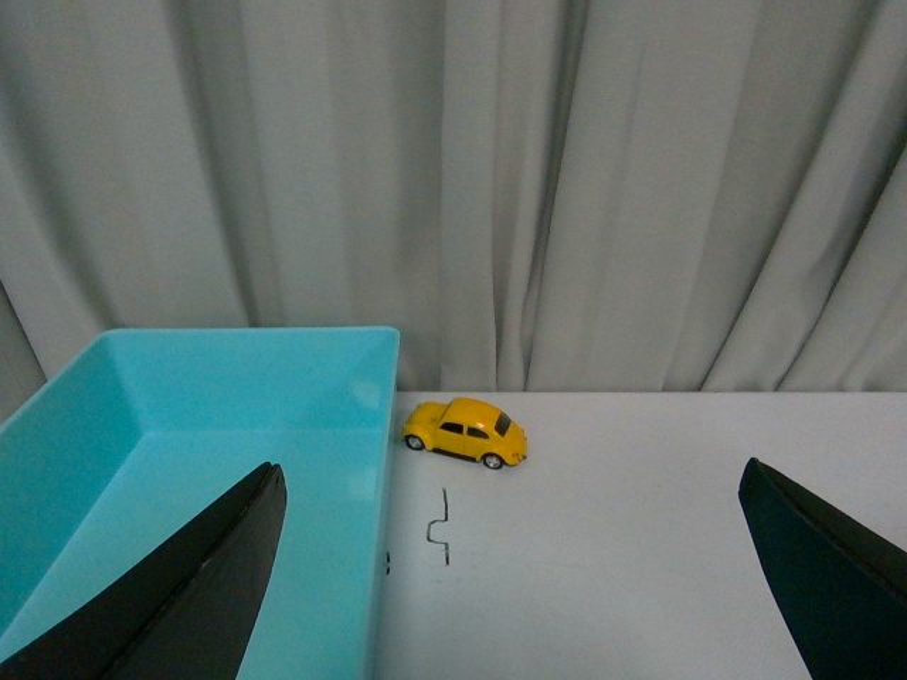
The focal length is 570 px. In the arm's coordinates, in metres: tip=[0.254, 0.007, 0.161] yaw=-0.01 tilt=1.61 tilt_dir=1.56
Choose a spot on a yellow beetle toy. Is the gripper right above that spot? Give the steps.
Yellow beetle toy: at (466, 435)
Spot straight below the gripper: below the image
Error right in the image ≈ 0.007 m
Error up in the image ≈ 0.296 m
Image right, in the arm's axes = (cos(yaw), sin(yaw)) = (cos(-0.01), sin(-0.01)) = (1.000, -0.010)
Image up, in the arm's axes = (-sin(yaw), cos(yaw)) = (0.010, 1.000)
Move = error right × image right + error up × image up = 0.007 × (1.000, -0.010) + 0.296 × (0.010, 1.000) = (0.010, 0.296) m
New position = tip + move = (0.254, 0.007) + (0.010, 0.296) = (0.264, 0.303) m
Length of the move = √(0.010² + 0.296²) = 0.296 m
Lined up (within 0.02 m)? 0.296 ≥ 0.02, so no
